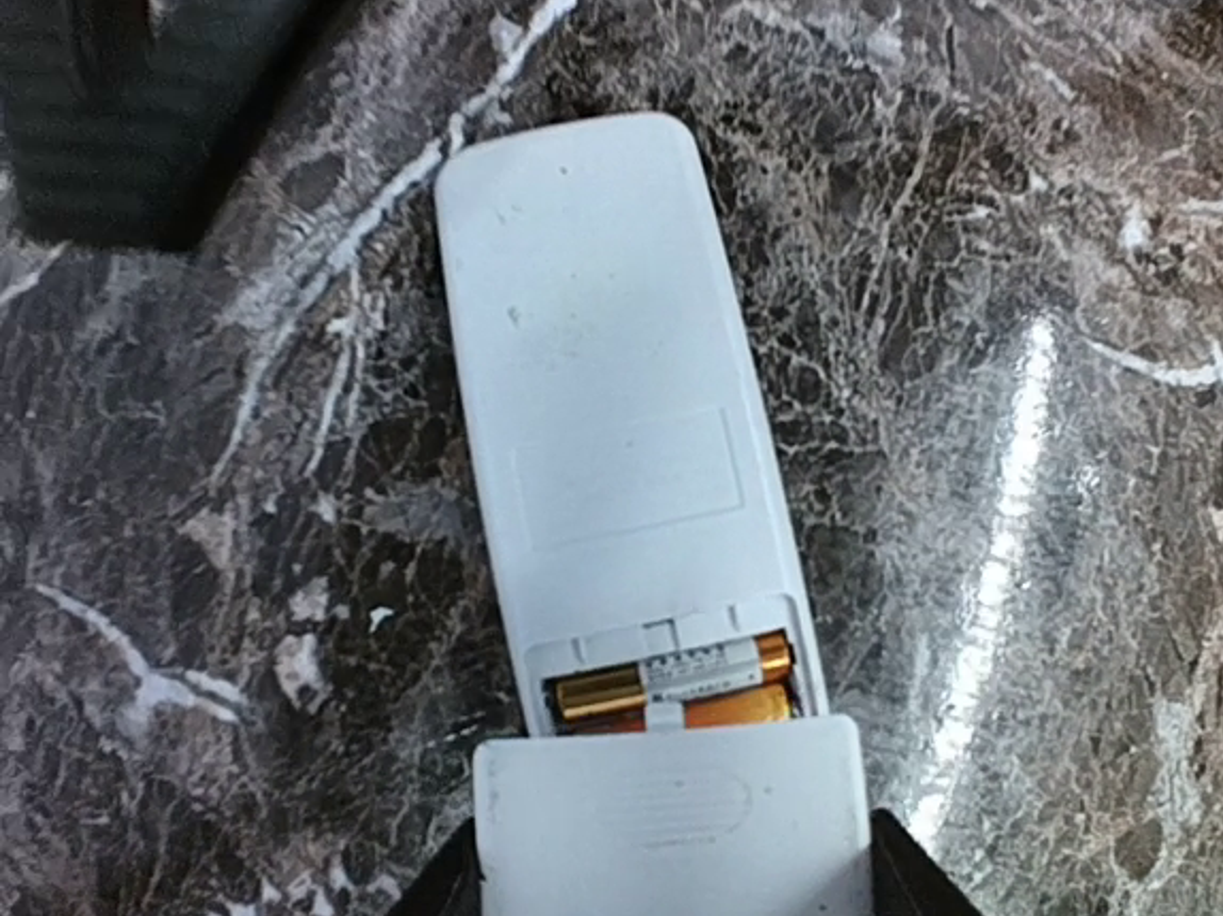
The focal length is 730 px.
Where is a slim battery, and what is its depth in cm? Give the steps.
Location: (689, 674)
Endpoints: (556, 702), (791, 654)
Size in the image = sqrt((791 - 556)**2 + (702 - 654)**2) = 240 px
Real size ~ 4.3 cm
Depth = focal length * real size / size in the image = 730 * 4.3 / 240 = 13.1 cm
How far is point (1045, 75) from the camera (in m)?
0.16
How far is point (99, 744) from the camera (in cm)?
13.2
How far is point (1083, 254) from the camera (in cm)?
15.5
